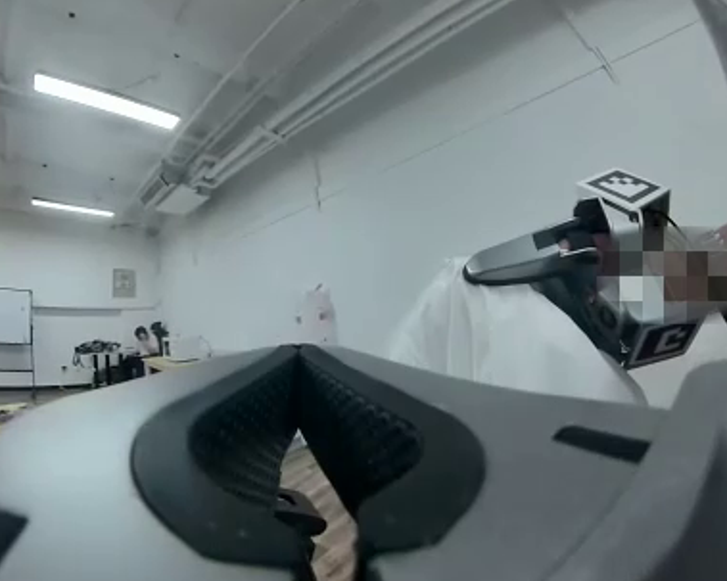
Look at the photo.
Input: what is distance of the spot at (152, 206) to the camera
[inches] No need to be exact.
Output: The camera is 135 in from the spot at (152, 206).
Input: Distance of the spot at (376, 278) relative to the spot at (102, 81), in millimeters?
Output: The distance is about 3463 mm.
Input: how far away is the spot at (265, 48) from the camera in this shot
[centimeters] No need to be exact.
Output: I'd estimate 211 cm.
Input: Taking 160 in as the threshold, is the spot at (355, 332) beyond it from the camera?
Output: nope
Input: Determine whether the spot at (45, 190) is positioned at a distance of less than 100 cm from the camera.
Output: nope
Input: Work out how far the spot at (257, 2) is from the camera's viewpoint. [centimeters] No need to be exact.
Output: The camera is 160 cm from the spot at (257, 2).
